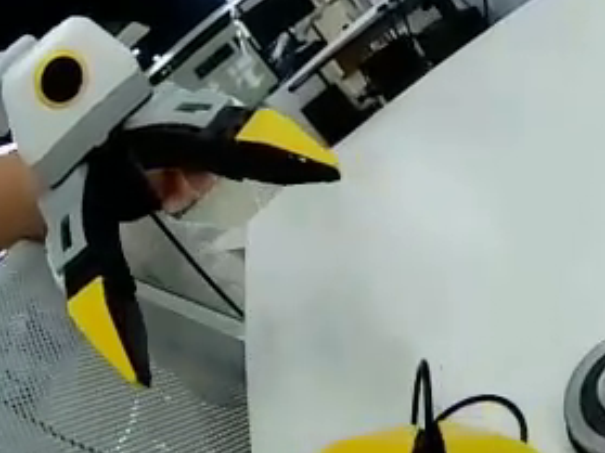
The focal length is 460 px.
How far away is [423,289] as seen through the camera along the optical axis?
228 millimetres

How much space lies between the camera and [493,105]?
13.91 inches

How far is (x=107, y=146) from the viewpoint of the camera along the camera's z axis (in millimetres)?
228

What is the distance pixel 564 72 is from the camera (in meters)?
0.305

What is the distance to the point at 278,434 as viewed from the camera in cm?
21.9

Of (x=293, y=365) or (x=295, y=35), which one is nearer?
(x=293, y=365)

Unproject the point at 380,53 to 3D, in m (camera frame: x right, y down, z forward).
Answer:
(0.542, -1.288, 3.210)

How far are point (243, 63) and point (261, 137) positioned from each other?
449.5 cm

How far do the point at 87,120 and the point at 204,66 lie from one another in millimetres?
4821

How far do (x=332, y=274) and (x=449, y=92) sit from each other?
0.894ft

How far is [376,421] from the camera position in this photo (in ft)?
0.589

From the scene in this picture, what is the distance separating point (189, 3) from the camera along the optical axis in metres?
4.506

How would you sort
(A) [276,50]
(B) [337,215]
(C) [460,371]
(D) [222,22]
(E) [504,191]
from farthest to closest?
1. (D) [222,22]
2. (A) [276,50]
3. (B) [337,215]
4. (E) [504,191]
5. (C) [460,371]

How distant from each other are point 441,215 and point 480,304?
0.096 m

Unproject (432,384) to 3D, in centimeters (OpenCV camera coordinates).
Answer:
(5.0, 6.5, 17.3)

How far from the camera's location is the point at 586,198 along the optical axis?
18.5 cm

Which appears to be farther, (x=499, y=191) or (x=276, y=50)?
(x=276, y=50)

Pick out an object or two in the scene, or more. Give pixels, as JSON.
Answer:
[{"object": "thin ring", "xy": [421, 402]}]
